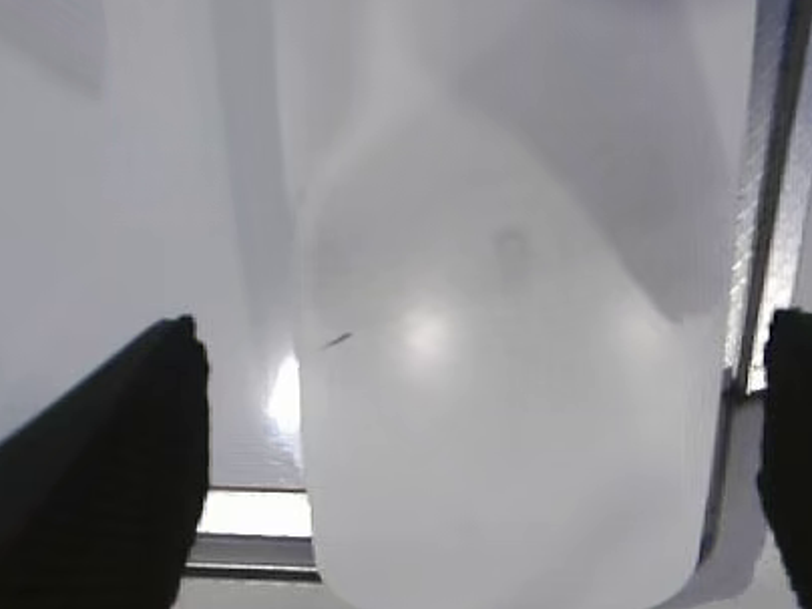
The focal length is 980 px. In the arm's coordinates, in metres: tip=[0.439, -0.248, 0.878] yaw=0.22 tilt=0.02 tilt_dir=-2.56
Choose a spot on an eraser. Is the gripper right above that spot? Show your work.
Eraser: at (517, 187)
Going straight down, the gripper lands at: (481, 309)
Offset right in the image ~ 0.005 m
Offset up in the image ~ 0.017 m
Image right, in the arm's axes = (cos(yaw), sin(yaw)) = (cos(0.22), sin(0.22)) = (0.976, 0.218)
Image up, in the arm's axes = (-sin(yaw), cos(yaw)) = (-0.218, 0.976)
Move = offset right * image right + offset up * image up = 0.005 * (0.976, 0.218) + 0.017 * (-0.218, 0.976) = (0.001, 0.018) m
Goal = tip + move = (0.439, -0.248) + (0.001, 0.018) = (0.440, -0.230) m
Distance to move = sqrt(0.001**2 + 0.018**2) = 0.018 m
Lined up (within 0.02 m)? 0.018 < 0.02, so yes
